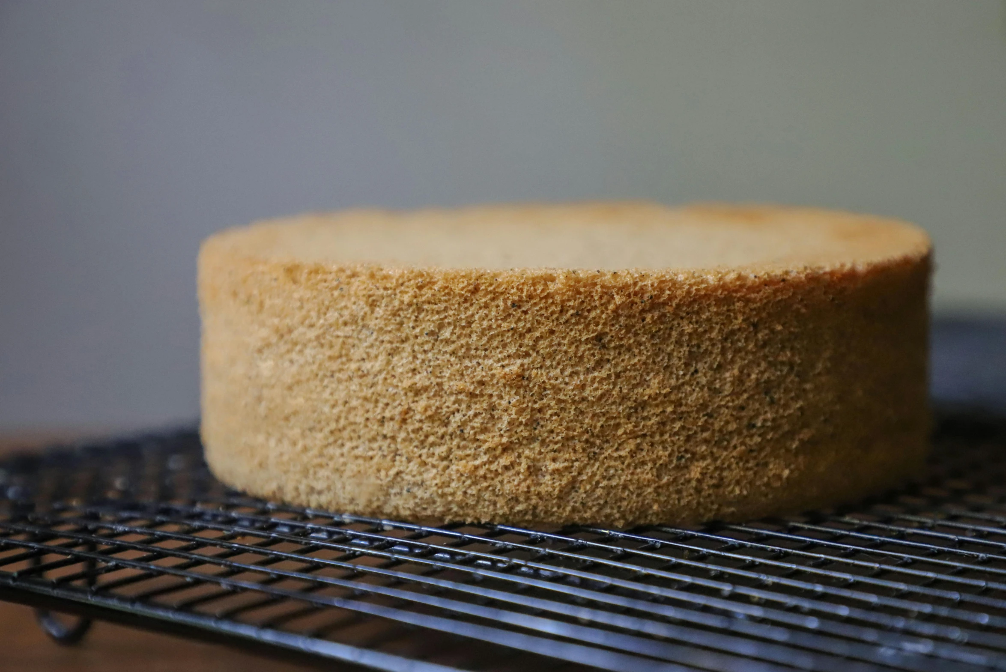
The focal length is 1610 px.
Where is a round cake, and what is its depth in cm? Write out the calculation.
Pixel: (566, 359)
Endpoints: (204, 364), (923, 359)
Span in the image = √((923 − 204)² + (364 − 359)²) = 719 px
Real span ≈ 19.8 cm
Distance from the camera = focal length × real span ÷ span in the image = 1610 × 19.8 ÷ 719 = 44.3 cm
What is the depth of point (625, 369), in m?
0.428
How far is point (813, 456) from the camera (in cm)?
44.9
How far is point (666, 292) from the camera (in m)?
0.425
